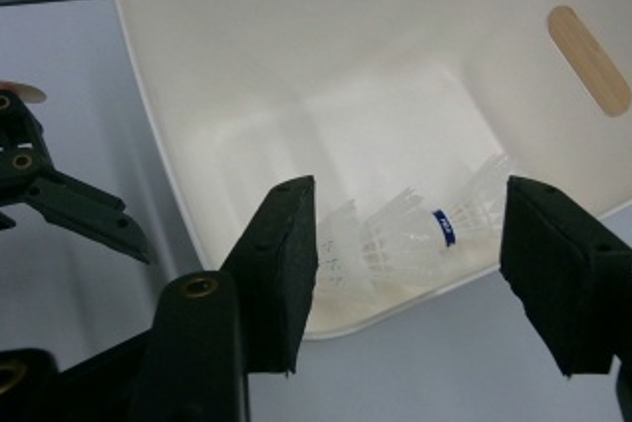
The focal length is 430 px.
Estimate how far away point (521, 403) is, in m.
0.275
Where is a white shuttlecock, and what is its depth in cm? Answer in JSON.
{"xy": [342, 277], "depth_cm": 25.0}
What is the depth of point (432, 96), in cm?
35.8
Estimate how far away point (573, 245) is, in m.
0.074
